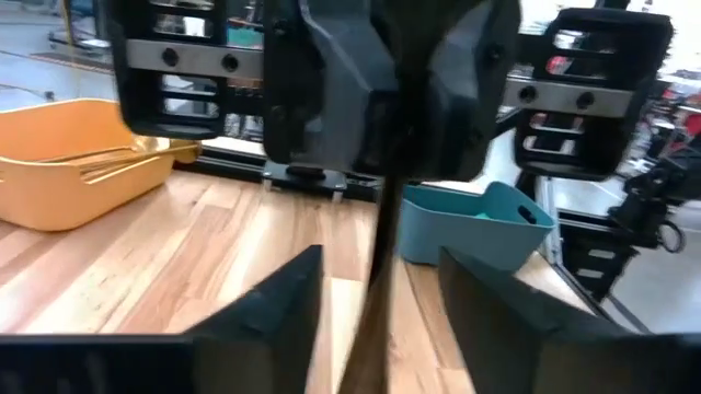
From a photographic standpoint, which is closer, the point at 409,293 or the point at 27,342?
the point at 27,342

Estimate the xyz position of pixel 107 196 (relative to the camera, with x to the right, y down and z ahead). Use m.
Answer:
(-0.262, -0.004, 0.376)

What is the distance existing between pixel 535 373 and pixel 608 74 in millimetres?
117

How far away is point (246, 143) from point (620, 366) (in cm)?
65.4

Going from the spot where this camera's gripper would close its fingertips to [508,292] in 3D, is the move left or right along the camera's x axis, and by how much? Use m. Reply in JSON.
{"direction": "right", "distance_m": 0.022}

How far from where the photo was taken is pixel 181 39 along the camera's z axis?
0.410ft

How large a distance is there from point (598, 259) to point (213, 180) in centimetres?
66.6

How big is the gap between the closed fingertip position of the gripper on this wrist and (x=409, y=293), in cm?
28.7

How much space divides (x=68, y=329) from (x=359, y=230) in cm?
31.7

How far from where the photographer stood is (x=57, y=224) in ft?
1.122

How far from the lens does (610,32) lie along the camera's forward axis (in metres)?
0.124

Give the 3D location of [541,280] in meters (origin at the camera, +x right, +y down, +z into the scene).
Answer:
(0.248, 0.106, 0.463)

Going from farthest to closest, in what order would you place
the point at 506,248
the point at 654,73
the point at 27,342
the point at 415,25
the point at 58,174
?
the point at 506,248, the point at 58,174, the point at 654,73, the point at 415,25, the point at 27,342

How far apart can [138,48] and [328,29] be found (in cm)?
7.4

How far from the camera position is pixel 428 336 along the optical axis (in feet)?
1.078

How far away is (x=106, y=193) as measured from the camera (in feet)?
1.226

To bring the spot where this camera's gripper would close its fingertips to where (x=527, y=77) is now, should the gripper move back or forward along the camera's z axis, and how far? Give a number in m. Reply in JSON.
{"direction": "forward", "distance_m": 0.022}

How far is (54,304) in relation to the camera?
0.898 ft

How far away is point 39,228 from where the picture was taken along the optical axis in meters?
0.339

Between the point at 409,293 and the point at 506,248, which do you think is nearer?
the point at 409,293

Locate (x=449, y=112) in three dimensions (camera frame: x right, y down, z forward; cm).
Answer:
(2.3, -2.1, 8.6)

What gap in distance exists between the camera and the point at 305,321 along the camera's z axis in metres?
0.079

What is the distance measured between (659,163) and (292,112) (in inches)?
28.19

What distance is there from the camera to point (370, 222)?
50.7 centimetres

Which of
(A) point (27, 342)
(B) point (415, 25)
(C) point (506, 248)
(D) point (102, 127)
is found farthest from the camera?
(D) point (102, 127)

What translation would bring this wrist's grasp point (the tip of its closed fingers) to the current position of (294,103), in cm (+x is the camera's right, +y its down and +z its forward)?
(-2.9, -5.0, 0.5)
